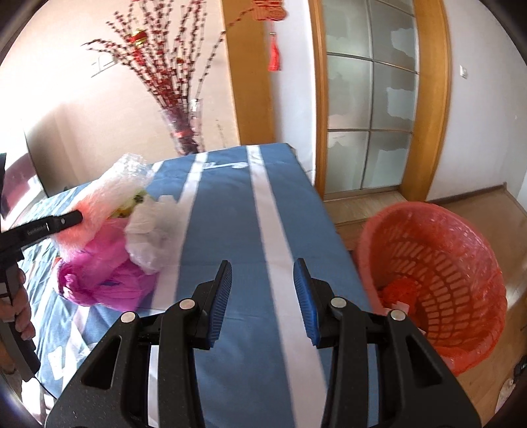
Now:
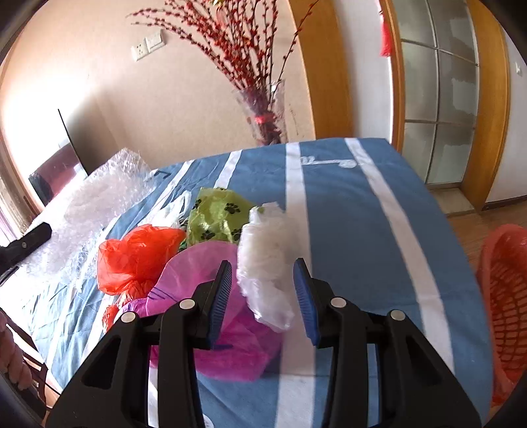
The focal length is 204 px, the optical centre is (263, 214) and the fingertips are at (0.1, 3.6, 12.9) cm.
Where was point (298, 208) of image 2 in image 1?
[188, 200]
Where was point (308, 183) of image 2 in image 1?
[202, 181]
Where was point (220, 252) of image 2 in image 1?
[116, 231]
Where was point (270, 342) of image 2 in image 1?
[145, 283]
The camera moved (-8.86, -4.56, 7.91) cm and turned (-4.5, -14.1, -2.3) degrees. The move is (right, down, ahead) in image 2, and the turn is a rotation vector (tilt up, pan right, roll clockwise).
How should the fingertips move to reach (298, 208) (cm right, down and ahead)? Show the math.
Match in image 1: (188, 200)
Lens distortion: too large to triangulate
Depth ~ 26.7 cm
Right of the camera = (x - centre x) * depth / focal length = (298 - 263) * 26.7 / 204 = 4.6 cm
Down from the camera = (y - centre y) * depth / focal length = (208 - 214) * 26.7 / 204 = -0.8 cm
From the fingertips = (right, down, depth) - fingertips = (4.6, -0.8, 26.7) - (0.1, 3.6, 12.9) = (4.5, -4.4, 13.8) cm
Would closing now pinch that exact spot? no
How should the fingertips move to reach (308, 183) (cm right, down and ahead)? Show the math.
Match in image 1: (202, 181)
Lens distortion: too large to triangulate
Depth ~ 30.5 cm
Right of the camera ~ 7.0 cm
Down from the camera ~ -4.8 cm
From the fingertips = (right, down, depth) - fingertips = (7.0, -4.8, 30.5) - (0.1, 3.6, 12.9) = (6.9, -8.4, 17.6) cm
Would closing now pinch that exact spot? no
